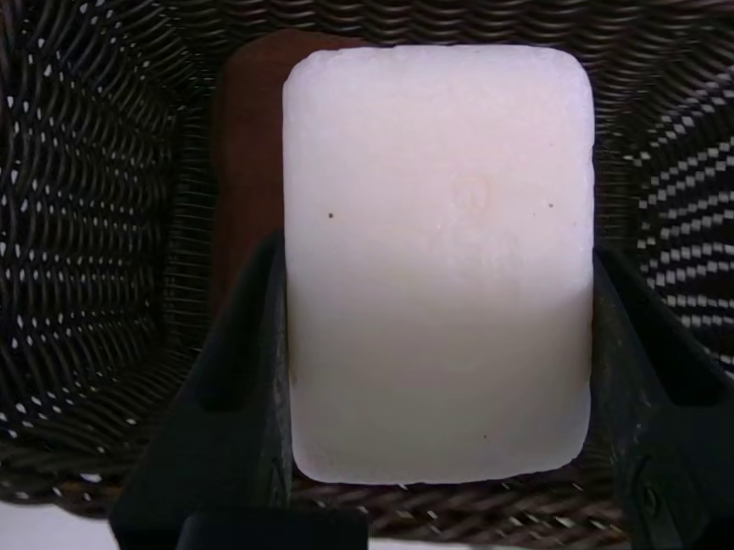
| grip width for the white bar | 6.2 centimetres. |
| closer to camera (the white bar vs the rolled brown towel) | The white bar. |
| length estimate for the white bar | 8.8 centimetres. |
| the white bar at (435, 259) ↔ the rolled brown towel at (247, 149) distance | 17.1 centimetres. |
